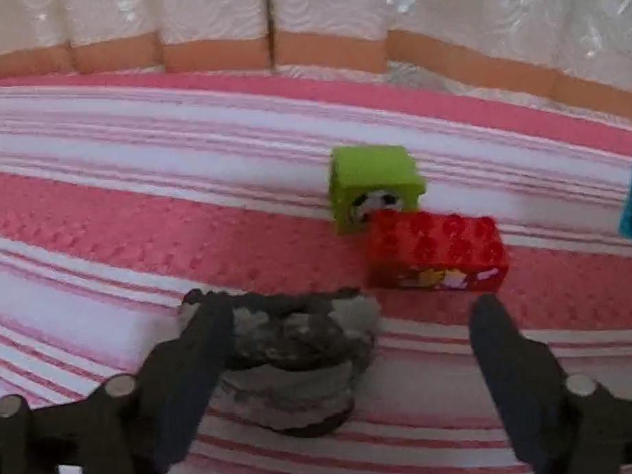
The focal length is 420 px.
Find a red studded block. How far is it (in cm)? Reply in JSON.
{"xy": [413, 249], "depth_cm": 17.7}
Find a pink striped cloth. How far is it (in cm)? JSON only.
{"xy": [29, 237], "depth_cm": 17.6}
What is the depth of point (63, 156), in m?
0.230
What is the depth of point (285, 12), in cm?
29.3
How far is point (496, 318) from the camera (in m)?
0.096
